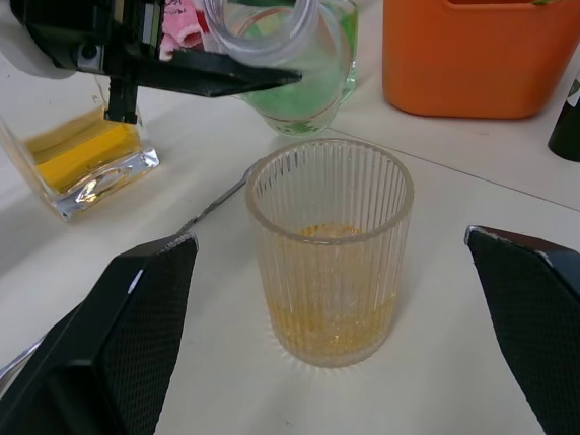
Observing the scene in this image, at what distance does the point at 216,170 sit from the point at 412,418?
8.99 inches

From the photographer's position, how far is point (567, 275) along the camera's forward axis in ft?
0.22

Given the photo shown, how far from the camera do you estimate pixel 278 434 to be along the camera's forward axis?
0.587 ft

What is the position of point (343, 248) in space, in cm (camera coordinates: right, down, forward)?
(1.9, 1.1, 14.2)

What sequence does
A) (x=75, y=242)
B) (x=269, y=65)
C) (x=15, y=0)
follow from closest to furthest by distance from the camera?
1. (x=15, y=0)
2. (x=269, y=65)
3. (x=75, y=242)

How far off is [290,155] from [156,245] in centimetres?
10.2

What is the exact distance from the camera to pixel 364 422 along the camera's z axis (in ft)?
0.59

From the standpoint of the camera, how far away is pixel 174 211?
294 mm

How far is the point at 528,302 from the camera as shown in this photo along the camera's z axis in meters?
0.08

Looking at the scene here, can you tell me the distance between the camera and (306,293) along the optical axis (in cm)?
16.5

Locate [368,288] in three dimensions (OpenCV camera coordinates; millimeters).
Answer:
(31, 28, 159)

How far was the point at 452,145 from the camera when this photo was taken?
33.3 cm

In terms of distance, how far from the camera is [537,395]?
0.244ft

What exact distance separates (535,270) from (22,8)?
6.68 inches

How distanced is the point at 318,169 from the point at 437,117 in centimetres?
22.5

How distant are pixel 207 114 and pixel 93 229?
170 millimetres

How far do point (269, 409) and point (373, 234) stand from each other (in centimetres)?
10.4

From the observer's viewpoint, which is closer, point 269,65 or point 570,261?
point 570,261

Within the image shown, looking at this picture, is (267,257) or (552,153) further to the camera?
(552,153)

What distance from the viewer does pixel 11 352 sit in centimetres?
21.6

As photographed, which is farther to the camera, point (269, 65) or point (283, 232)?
point (269, 65)

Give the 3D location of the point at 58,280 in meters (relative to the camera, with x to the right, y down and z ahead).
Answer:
(-0.147, 0.040, 0.251)

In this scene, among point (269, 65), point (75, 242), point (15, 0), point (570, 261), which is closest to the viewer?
point (570, 261)
